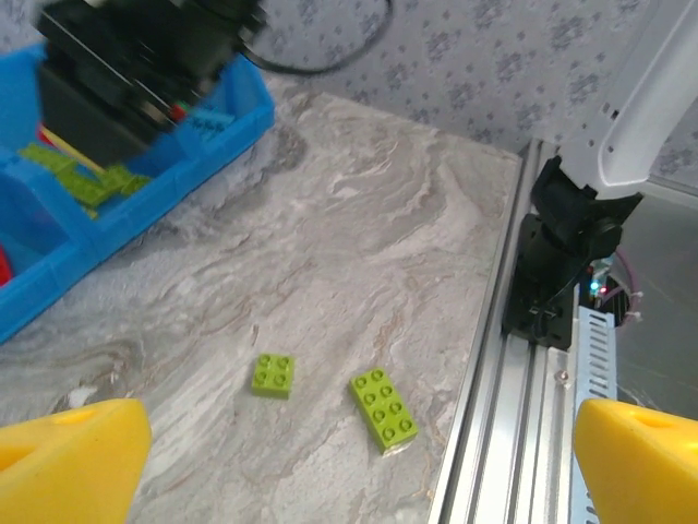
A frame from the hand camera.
To slide the blue plastic bin at [51, 242] to the nearest side edge of the photo, which way should it move, right or left?
Answer:
left
Say someone nudges the blue plastic bin at [51, 242] straight toward the middle of the picture. Would it slide right or left?
Answer:
right
